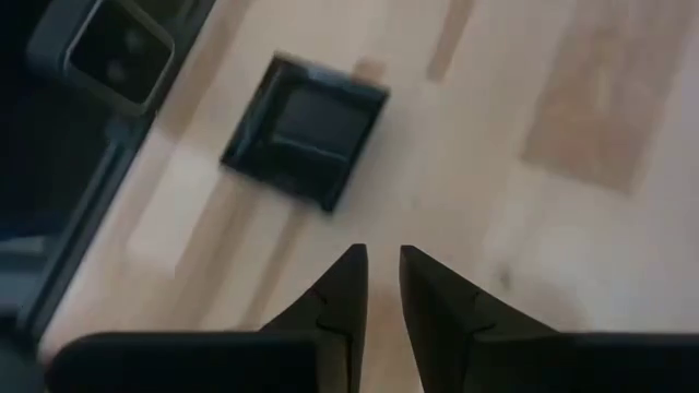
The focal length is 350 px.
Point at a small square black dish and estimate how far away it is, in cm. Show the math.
Position in the image: (314, 108)
Opposite edges: (276, 185), (331, 71)
Size in pixels = sqrt((331 - 276)^2 + (185 - 71)^2) = 127 px
Actual size: about 6.0 cm
Distance from the camera = focal length * actual size / size in pixels = 350 * 6.0 / 127 = 16.5 cm
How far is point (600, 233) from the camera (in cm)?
14.1
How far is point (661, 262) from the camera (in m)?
0.134
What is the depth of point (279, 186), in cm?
16.6
